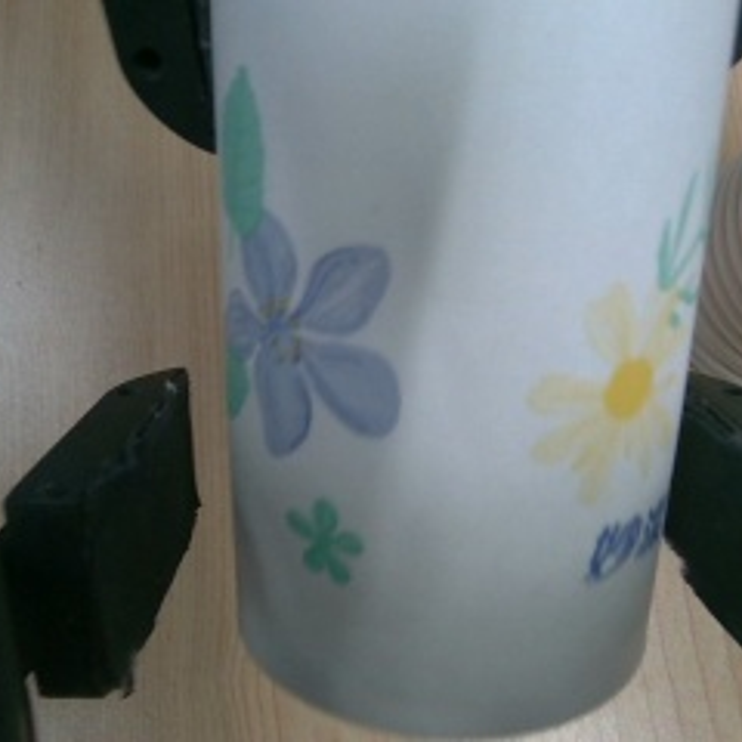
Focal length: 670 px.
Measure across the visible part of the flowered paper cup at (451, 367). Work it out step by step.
Physical span ≈ 4.3 cm
Endpoints: (230, 367), (684, 367)
Apparent span = 684 - 230 = 454 px
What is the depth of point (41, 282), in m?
0.191
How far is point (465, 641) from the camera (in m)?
0.070
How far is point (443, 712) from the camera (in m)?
0.072
